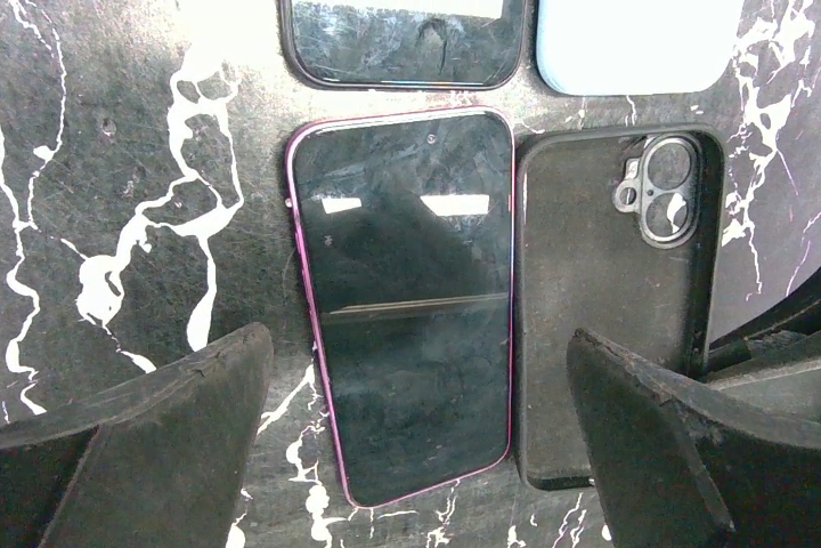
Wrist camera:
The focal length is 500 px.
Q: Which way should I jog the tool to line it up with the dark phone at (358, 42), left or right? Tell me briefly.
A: Easy: left.
